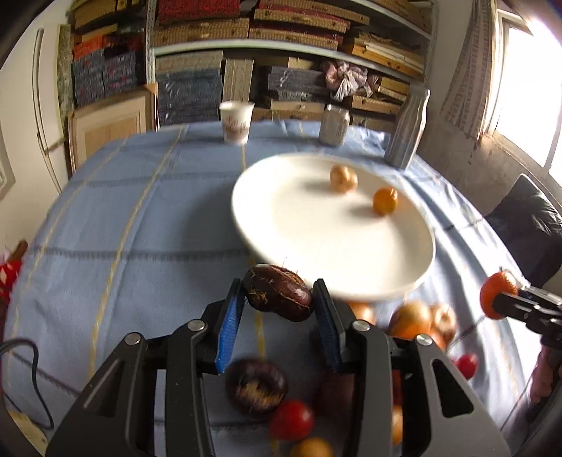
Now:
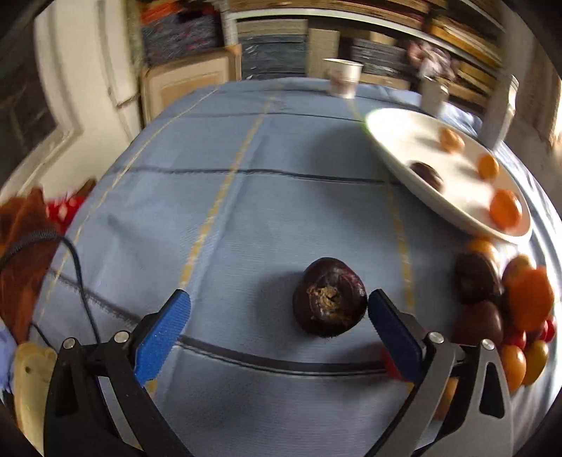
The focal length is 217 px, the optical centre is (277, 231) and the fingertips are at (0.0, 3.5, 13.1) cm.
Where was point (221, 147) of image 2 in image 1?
[112, 225]
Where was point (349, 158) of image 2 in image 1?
[221, 224]
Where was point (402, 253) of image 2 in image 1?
[258, 329]
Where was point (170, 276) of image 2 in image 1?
[83, 355]
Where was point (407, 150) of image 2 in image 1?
[288, 204]
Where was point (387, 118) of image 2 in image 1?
[264, 173]
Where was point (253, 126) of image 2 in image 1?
[141, 197]
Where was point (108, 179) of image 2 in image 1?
[30, 259]
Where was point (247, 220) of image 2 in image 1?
[127, 306]
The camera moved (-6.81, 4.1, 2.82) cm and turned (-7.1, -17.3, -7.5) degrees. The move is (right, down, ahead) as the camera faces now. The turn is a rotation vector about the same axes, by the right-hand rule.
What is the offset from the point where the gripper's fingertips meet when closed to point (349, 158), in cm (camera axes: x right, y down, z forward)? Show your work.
Match in image 1: (221, 224)
Lens distortion: too large to triangulate
Depth by eye ≈ 22.2 cm
Right of the camera ≈ 8.0 cm
Down from the camera ≈ -8.2 cm
Offset = (right, down, depth) − fingertips = (8.0, -8.2, 22.2) − (0.0, 3.5, 13.1) = (8.0, -11.7, 9.1) cm
Between the fingers? no
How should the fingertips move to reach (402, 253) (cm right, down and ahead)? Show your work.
Match in image 1: (258, 329)
Lens distortion: too large to triangulate
Depth by eye ≈ 14.5 cm
Right of the camera ≈ 9.5 cm
Down from the camera ≈ 1.6 cm
Offset = (right, down, depth) − fingertips = (9.5, 1.6, 14.5) − (0.0, 3.5, 13.1) = (9.5, -1.9, 1.4) cm
Between the fingers? no
